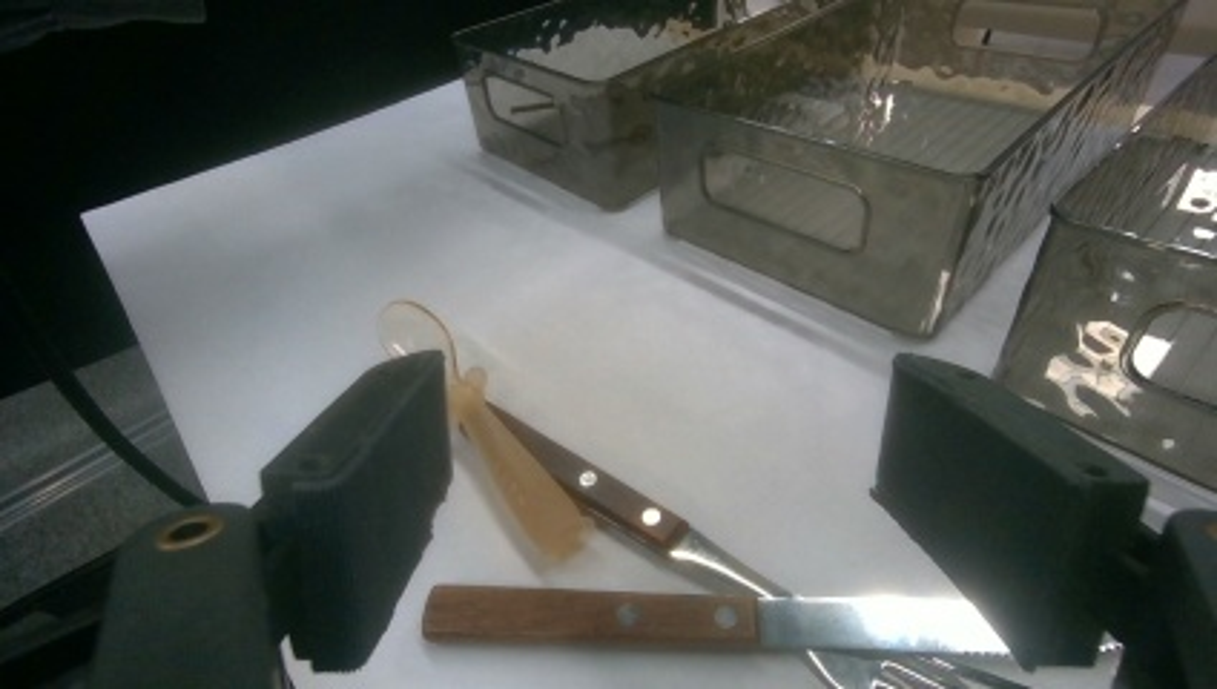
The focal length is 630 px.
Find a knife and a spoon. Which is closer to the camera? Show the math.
Knife: at (888, 624), depth ≈ 17.4 cm
Spoon: at (411, 328), depth ≈ 30.3 cm
Comparison: 17.4 < 30.3
Closer to the camera: knife
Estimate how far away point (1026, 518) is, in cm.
7.1
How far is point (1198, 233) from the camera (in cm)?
28.8
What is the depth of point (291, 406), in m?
0.275
